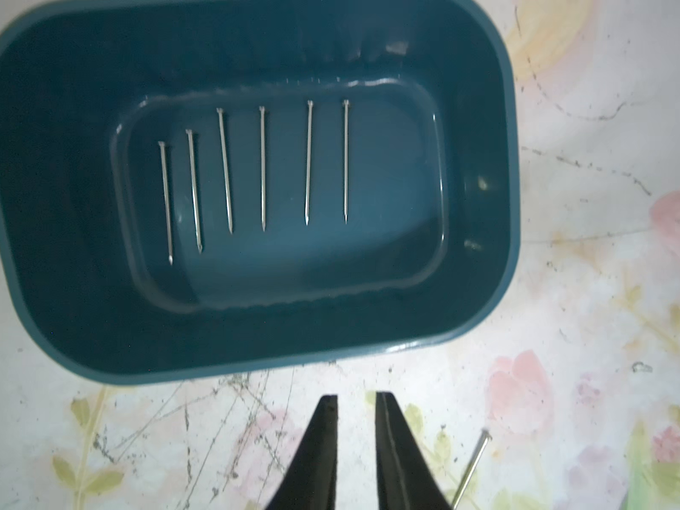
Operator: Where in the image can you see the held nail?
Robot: No held nail in view, so I can't say.
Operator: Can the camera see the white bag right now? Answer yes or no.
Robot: no
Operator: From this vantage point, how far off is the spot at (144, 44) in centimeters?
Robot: approx. 15 cm
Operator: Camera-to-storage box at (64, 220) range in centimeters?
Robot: approx. 16 cm
